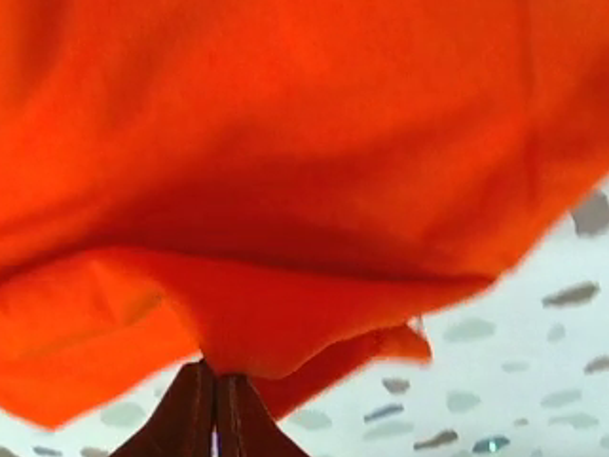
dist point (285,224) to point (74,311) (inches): 2.3
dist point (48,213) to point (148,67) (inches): 1.9
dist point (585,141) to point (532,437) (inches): 6.3
